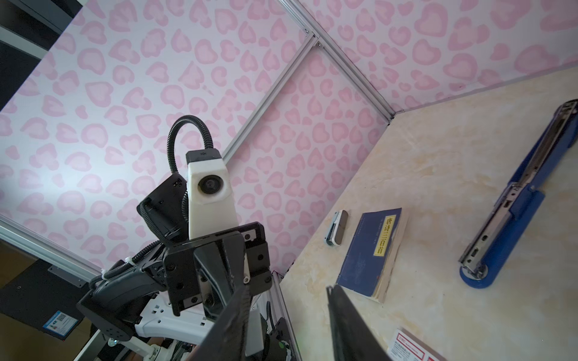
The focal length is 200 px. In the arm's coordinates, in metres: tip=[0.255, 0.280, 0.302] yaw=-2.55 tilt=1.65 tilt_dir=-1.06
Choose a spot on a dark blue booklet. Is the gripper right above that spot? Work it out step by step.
Dark blue booklet: pixel (370, 258)
Where the gripper would land: below the image
Error right in the image ~ -0.049 m
Error up in the image ~ 0.279 m
Image right, in the arm's axes = (cos(yaw), sin(yaw)) = (cos(-2.55), sin(-2.55)) = (-0.830, -0.558)
Image up, in the arm's axes = (-sin(yaw), cos(yaw)) = (0.558, -0.830)
Move = error right * image right + error up * image up = -0.049 * (-0.830, -0.558) + 0.279 * (0.558, -0.830) = (0.196, -0.204) m
Goal = tip + move = (0.255, 0.280) + (0.196, -0.204) = (0.451, 0.076) m
Length of the move = sqrt(0.196**2 + (-0.204)**2) = 0.283 m
Lined up (within 0.02 m)? 0.283 >= 0.02, so no
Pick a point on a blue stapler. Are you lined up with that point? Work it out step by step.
Blue stapler: pixel (486, 253)
Where the gripper would land: below the image
Error right in the image ~ 0.098 m
Error up in the image ~ 0.156 m
Image right, in the arm's axes = (cos(yaw), sin(yaw)) = (cos(-2.55), sin(-2.55)) = (-0.830, -0.558)
Image up, in the arm's axes = (-sin(yaw), cos(yaw)) = (0.558, -0.830)
Move = error right * image right + error up * image up = 0.098 * (-0.830, -0.558) + 0.156 * (0.558, -0.830) = (0.006, -0.184) m
Goal = tip + move = (0.255, 0.280) + (0.006, -0.184) = (0.261, 0.096) m
Length of the move = sqrt(0.006**2 + (-0.184)**2) = 0.184 m
Lined up (within 0.02 m)? 0.184 >= 0.02, so no
